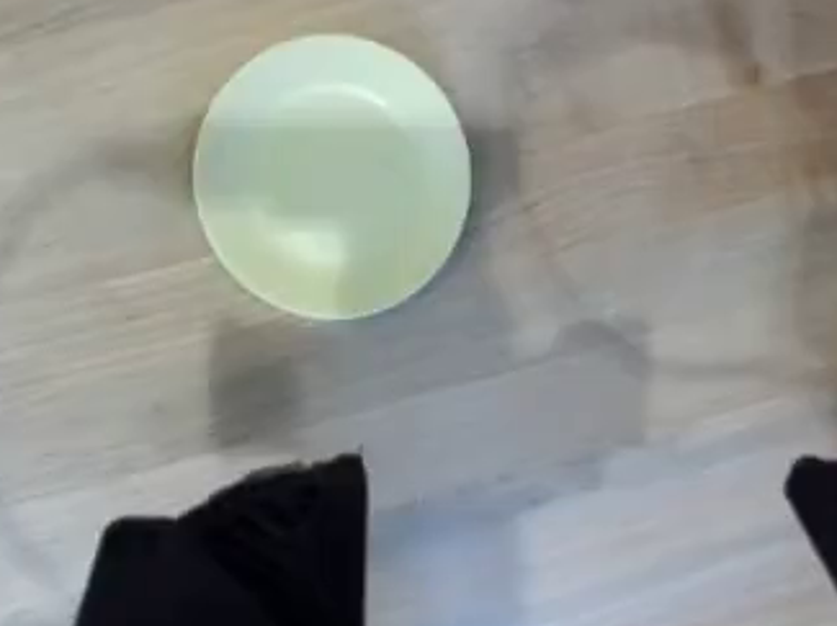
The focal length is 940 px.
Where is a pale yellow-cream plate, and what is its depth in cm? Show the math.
Pixel: (330, 176)
Endpoints: (330, 34), (330, 320)
Size in the image = 320 - 34 = 286 px
Real size: about 11.6 cm
Depth = focal length * real size / size in the image = 940 * 11.6 / 286 = 38.1 cm
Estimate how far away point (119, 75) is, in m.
0.383
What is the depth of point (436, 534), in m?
0.429
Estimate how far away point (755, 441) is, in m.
0.435
